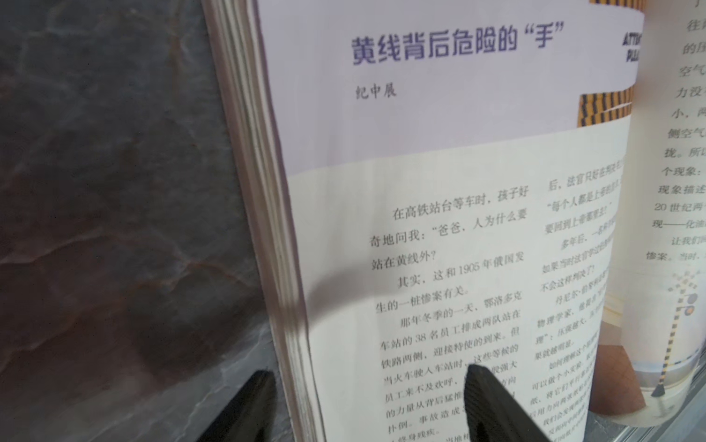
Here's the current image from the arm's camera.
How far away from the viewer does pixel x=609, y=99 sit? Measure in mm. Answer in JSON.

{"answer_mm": 106}

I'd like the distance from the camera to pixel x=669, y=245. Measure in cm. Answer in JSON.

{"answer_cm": 14.1}

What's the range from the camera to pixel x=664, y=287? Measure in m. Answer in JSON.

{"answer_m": 0.150}

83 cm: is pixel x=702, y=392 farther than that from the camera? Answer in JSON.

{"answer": false}

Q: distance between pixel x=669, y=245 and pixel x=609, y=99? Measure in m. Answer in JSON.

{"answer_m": 0.085}

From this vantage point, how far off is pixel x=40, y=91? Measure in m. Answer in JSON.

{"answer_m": 0.074}

